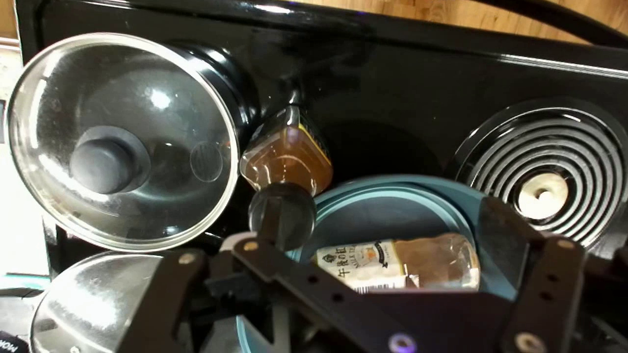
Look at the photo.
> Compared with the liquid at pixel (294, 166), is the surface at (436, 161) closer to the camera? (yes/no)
no
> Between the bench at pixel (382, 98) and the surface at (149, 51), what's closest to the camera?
the surface at (149, 51)
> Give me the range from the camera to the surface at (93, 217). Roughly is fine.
~35cm
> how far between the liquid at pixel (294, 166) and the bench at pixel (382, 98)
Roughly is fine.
~19cm
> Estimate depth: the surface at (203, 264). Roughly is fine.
~11cm
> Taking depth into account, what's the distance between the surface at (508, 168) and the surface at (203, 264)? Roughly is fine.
~42cm
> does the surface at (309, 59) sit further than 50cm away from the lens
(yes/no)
no
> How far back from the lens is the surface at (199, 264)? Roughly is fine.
~10cm
